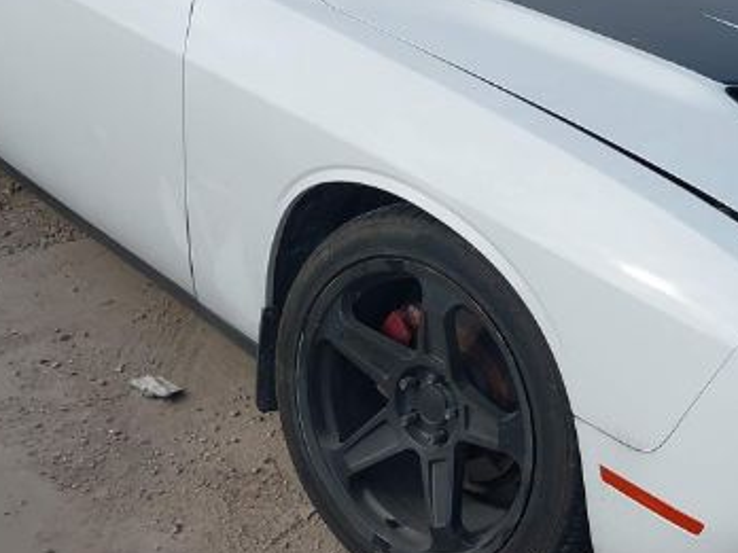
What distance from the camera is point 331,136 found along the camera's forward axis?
2770 mm

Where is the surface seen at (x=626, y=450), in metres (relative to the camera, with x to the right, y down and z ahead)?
(0.41, 0.28, 2.34)

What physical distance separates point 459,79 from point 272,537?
1.09 metres

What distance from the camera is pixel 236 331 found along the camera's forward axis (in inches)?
127

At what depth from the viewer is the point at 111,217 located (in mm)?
3535

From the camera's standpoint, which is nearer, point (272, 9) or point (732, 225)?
point (732, 225)

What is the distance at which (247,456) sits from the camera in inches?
136

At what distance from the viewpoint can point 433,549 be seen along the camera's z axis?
2848mm

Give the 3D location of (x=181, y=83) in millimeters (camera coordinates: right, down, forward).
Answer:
(-391, -405, 3115)

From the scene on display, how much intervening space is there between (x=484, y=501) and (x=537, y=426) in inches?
16.8

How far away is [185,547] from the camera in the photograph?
313 centimetres

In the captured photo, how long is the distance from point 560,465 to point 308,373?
677 millimetres

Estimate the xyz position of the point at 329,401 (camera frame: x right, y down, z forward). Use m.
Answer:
(-0.08, 0.25, 2.98)

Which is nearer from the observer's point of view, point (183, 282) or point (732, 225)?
point (732, 225)

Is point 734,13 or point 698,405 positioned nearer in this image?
point 698,405

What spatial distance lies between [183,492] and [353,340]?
68cm

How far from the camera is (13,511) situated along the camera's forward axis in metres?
3.23

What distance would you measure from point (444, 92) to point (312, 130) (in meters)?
0.29

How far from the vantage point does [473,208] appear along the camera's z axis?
2.50m

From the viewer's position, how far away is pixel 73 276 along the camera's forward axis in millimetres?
4278

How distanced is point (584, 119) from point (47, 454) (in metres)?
1.56
